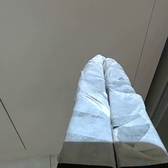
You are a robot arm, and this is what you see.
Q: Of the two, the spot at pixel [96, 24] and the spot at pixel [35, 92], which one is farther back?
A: The spot at pixel [35, 92] is further.
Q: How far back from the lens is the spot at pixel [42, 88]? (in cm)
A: 71.7 cm, roughly.
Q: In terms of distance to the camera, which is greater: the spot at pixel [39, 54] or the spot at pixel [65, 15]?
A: I think the spot at pixel [39, 54].
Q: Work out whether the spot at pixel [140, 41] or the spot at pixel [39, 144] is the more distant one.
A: The spot at pixel [39, 144] is the more distant one.
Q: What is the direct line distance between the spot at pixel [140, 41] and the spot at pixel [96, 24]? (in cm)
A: Looks like 15.0 cm.
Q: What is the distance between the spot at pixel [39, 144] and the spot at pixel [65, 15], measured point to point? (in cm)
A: Roughly 70.3 cm.
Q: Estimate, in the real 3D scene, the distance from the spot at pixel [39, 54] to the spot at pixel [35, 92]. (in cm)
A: The distance is about 17.2 cm.
